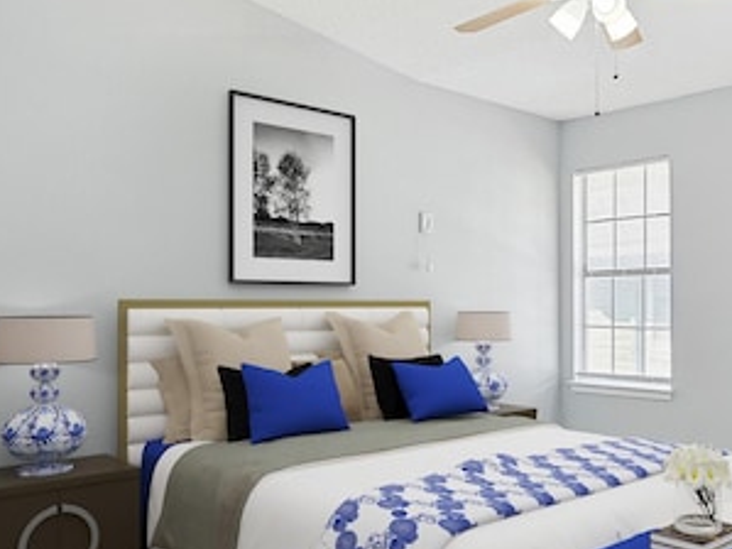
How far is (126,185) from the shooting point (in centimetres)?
406

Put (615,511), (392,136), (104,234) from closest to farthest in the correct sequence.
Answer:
(615,511)
(104,234)
(392,136)

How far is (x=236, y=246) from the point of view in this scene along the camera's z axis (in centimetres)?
437

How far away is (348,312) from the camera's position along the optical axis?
4.70 meters

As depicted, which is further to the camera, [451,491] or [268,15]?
[268,15]

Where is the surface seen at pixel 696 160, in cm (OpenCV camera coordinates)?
(220, -77, 489)

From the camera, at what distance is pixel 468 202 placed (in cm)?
539

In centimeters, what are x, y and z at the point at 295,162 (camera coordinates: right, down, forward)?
(-37, -63, 457)

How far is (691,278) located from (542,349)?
4.34 feet

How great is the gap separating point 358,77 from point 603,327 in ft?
8.37

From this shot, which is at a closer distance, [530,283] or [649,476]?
[649,476]

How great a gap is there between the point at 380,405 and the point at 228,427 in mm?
858

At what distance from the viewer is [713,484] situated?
6.67 feet

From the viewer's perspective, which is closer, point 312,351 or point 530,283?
point 312,351

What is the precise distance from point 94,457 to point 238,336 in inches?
32.6

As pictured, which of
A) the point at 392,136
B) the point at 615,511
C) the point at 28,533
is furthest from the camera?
the point at 392,136

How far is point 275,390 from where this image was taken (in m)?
3.68

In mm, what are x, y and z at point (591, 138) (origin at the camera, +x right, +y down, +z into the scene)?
(1707, -1032, 5703)

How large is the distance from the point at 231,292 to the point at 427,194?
1.51m

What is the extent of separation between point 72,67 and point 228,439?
1861 millimetres

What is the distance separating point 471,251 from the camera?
212 inches

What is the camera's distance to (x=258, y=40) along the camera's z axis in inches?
176

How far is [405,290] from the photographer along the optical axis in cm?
505
